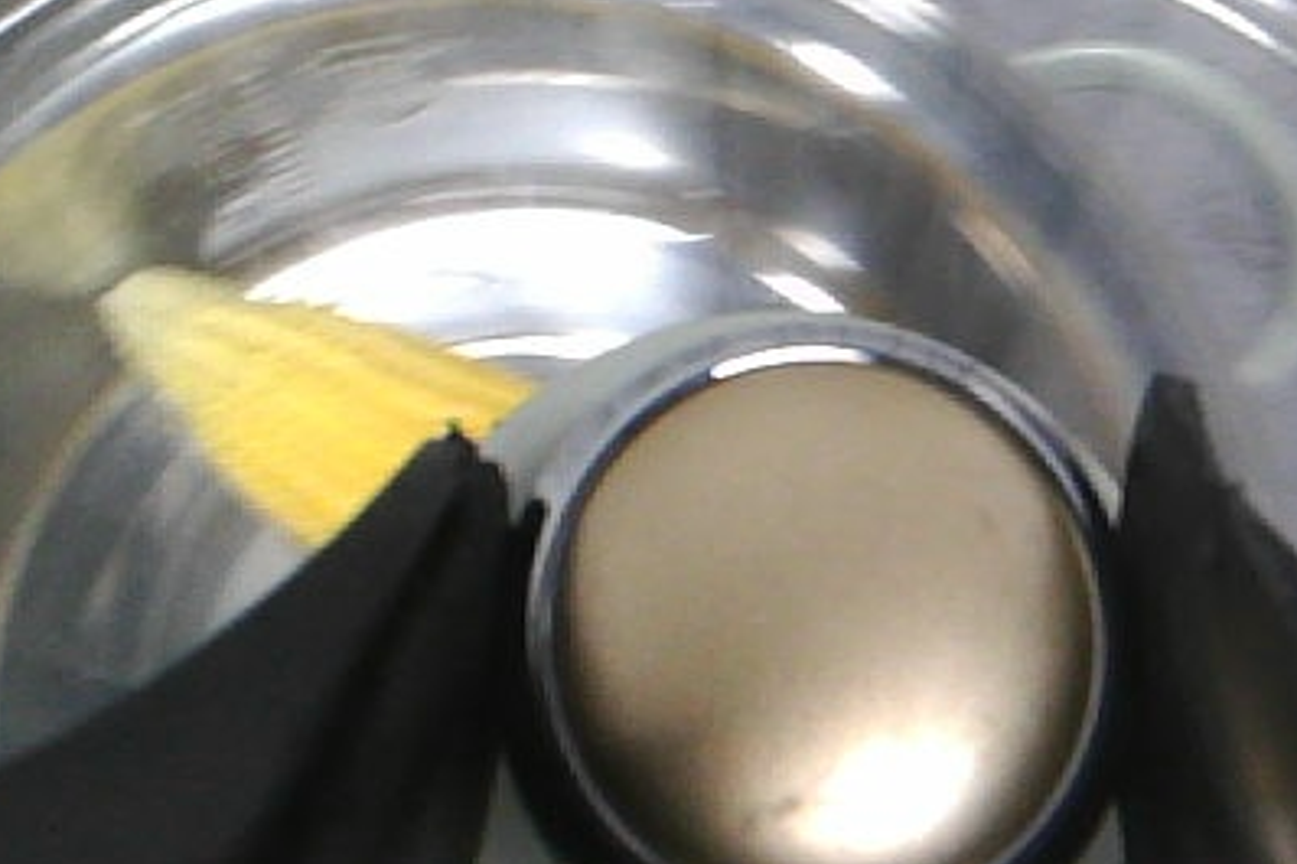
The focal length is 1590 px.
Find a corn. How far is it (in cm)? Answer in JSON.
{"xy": [304, 399], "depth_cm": 27.9}
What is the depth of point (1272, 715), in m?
0.089
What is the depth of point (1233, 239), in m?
0.415
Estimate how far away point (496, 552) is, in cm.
10.9
